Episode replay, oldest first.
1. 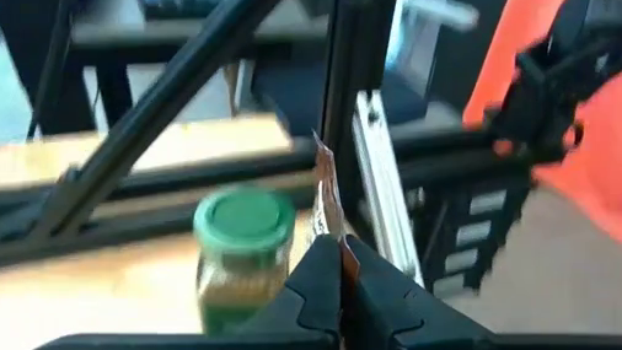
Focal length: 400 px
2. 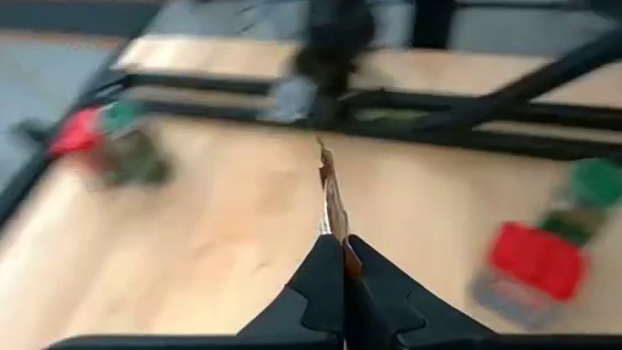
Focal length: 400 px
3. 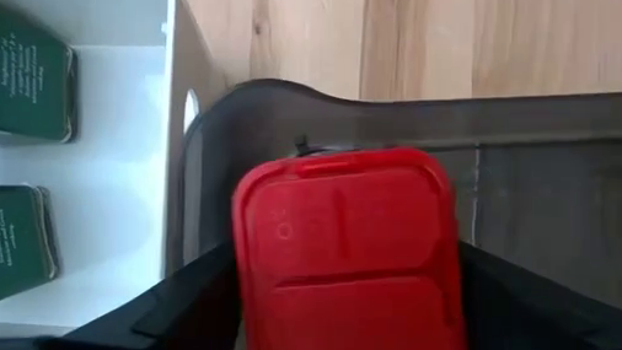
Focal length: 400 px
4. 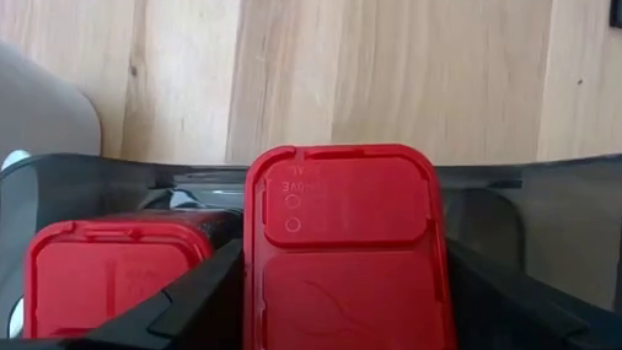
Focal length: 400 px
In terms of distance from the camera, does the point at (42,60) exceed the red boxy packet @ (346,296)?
yes
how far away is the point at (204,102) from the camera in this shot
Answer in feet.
roughly 0.6ft
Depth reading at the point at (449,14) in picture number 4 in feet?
roughly 0.6ft
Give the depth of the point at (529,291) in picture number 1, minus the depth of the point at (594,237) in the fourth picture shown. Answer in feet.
3.6ft
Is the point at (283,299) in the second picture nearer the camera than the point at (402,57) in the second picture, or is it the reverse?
the point at (283,299) in the second picture
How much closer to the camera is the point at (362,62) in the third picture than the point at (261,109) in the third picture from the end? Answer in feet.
1.2ft
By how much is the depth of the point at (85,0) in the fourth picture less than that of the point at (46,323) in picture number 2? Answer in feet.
0.7ft
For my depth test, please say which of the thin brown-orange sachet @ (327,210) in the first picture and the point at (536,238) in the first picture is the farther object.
the point at (536,238) in the first picture
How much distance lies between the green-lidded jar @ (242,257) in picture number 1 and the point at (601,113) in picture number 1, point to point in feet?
roughly 6.0ft
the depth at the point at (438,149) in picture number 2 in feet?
roughly 1.6ft
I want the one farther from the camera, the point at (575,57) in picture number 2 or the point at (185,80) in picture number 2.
the point at (185,80) in picture number 2
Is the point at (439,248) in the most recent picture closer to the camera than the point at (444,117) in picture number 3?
yes
